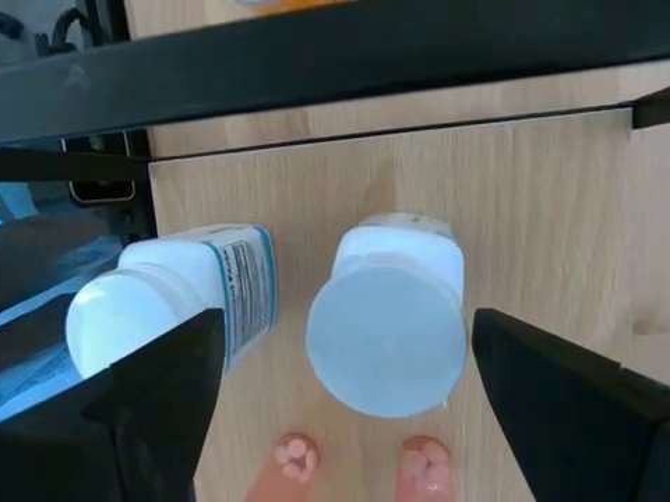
Of the white medicine bottle at (383, 335) and the point at (507, 181), the one nearer the lens is the white medicine bottle at (383, 335).
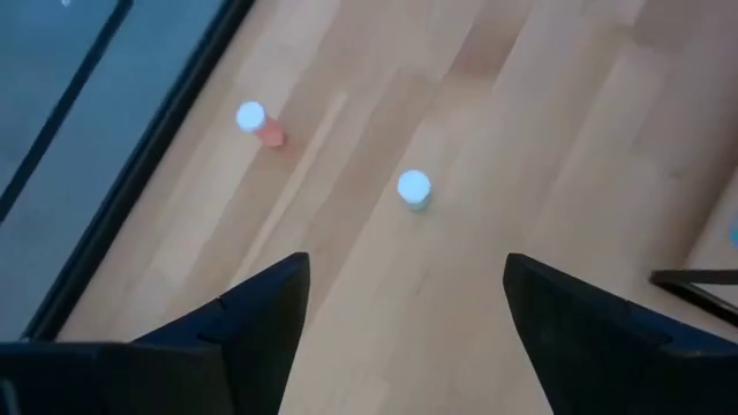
Of the point at (217, 50) and the pinkish bottle at (251, 118), the one nearer the lens is the pinkish bottle at (251, 118).
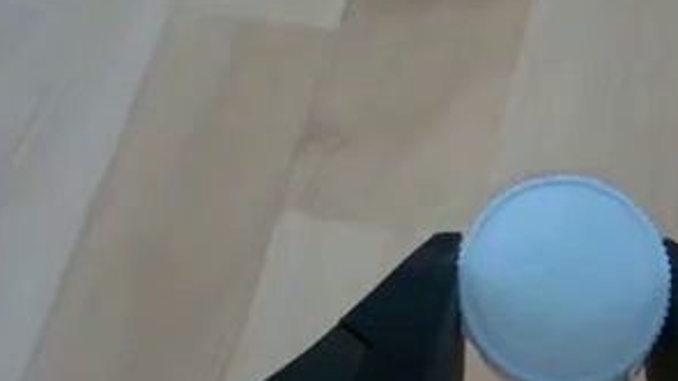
Of the worktop at (166, 74) and the white bottle at (561, 283), the one nearer the lens is the white bottle.
